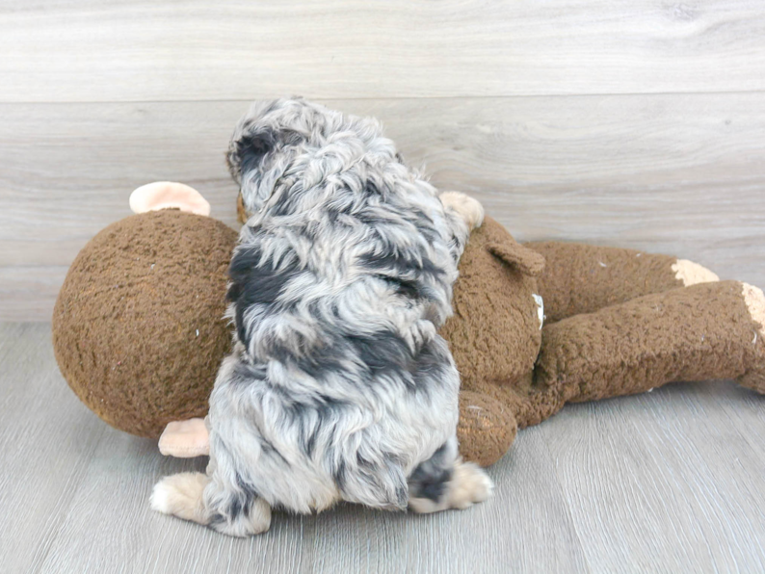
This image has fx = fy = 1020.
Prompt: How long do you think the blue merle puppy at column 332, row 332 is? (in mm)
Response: I'd say 280 mm.

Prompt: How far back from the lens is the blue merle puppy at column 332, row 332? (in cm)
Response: Approximately 70.6 cm.

